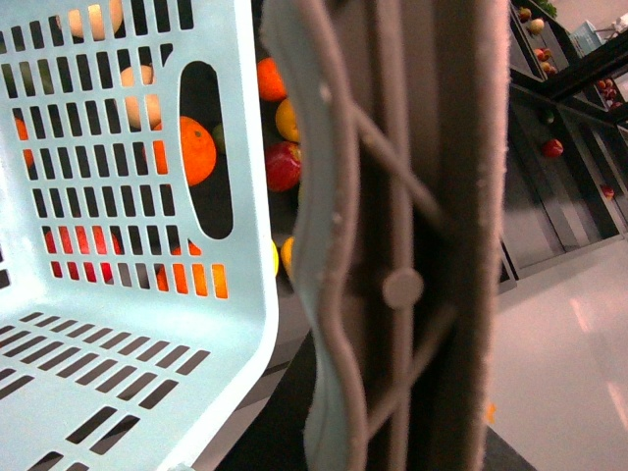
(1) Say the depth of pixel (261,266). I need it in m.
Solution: 0.233 meters
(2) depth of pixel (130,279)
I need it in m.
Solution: 0.284 meters
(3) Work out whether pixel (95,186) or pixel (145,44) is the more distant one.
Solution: pixel (95,186)
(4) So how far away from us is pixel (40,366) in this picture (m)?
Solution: 0.254 meters
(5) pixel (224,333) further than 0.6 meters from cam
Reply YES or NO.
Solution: NO
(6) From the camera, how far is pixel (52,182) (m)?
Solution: 0.274 meters
